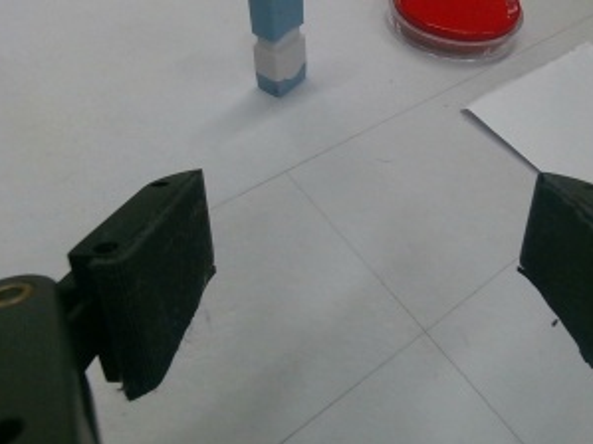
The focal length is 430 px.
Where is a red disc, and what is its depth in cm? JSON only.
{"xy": [463, 24], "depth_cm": 23.7}
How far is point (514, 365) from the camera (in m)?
0.151
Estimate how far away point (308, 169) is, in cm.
19.1
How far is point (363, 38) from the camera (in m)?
0.246
